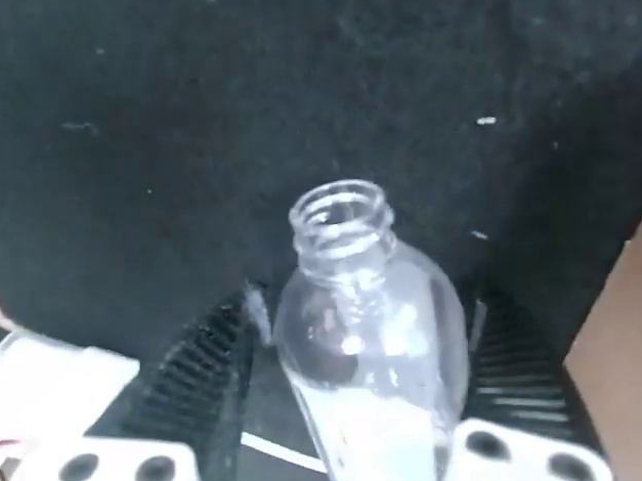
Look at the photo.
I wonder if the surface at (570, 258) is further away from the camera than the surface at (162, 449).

yes

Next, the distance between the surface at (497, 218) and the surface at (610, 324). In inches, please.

1.7 in

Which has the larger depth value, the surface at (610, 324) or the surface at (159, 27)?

the surface at (610, 324)

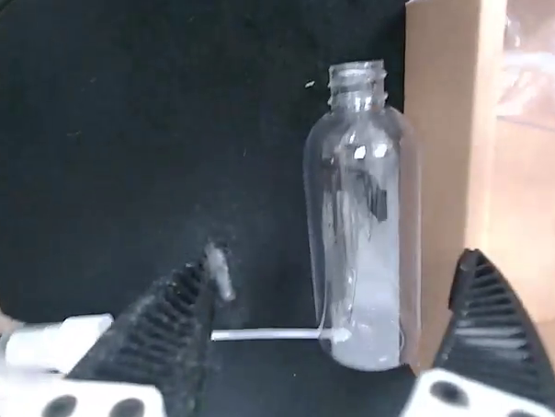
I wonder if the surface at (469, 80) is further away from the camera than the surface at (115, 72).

no

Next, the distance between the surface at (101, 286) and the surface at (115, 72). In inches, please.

3.5 in

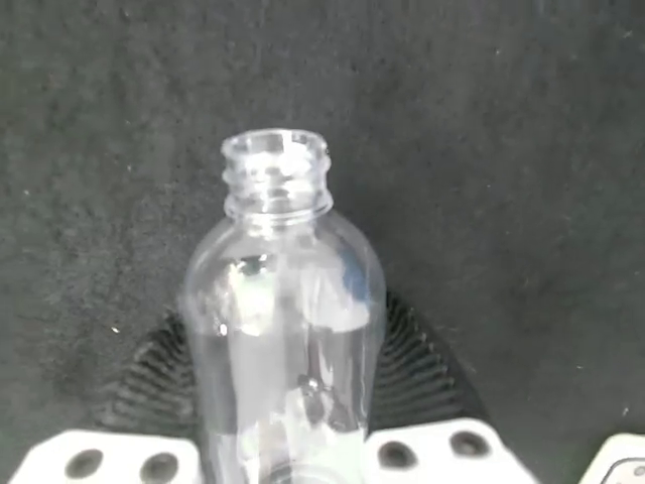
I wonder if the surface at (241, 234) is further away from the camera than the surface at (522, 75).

no

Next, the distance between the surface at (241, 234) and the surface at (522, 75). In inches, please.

3.4 in

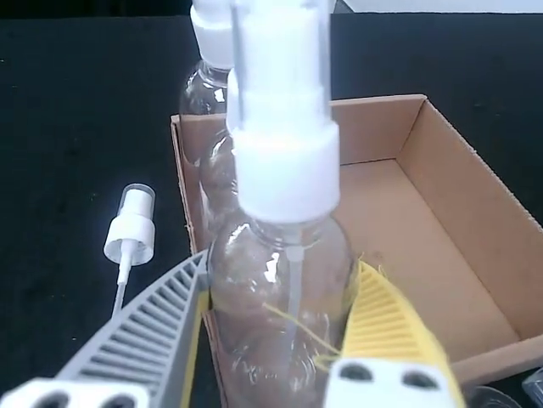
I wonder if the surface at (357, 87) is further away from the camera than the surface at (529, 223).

yes

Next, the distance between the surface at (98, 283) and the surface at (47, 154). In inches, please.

4.2 in

